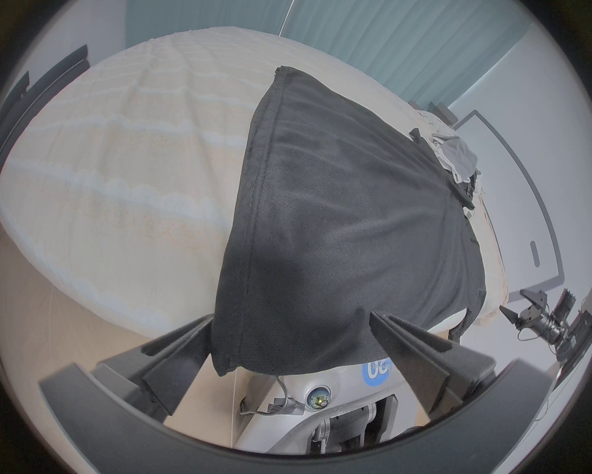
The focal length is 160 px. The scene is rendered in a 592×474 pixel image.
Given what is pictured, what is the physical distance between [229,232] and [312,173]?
88 mm

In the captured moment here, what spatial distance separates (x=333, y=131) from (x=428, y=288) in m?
0.23

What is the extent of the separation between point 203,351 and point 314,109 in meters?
0.28

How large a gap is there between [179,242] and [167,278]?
0.02 m

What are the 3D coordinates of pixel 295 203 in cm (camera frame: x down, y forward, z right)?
(-2.5, 11.9, 0.0)

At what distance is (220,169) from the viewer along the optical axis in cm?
11.5

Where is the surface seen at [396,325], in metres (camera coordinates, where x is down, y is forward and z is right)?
(0.046, 0.069, 0.053)

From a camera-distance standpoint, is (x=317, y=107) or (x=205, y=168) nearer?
(x=205, y=168)

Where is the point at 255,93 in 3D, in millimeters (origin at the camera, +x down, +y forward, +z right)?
(-200, 172, -56)

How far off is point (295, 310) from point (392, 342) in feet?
0.20

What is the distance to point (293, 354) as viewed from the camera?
91mm

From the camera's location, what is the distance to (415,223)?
7.33 inches

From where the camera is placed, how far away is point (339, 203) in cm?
13.8

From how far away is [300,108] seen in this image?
0.587ft

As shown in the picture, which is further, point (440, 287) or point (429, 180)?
point (429, 180)

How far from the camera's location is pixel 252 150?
124 mm

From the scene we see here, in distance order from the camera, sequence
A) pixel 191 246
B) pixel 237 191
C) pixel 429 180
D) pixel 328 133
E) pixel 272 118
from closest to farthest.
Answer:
1. pixel 191 246
2. pixel 237 191
3. pixel 272 118
4. pixel 328 133
5. pixel 429 180

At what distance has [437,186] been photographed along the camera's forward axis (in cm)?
29.5

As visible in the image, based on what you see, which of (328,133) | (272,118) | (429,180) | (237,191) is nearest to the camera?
(237,191)

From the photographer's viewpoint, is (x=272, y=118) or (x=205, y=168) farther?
(x=272, y=118)

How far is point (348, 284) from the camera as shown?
0.382 ft

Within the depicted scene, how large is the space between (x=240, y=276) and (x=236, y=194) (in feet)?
0.20

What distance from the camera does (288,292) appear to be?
0.330 feet
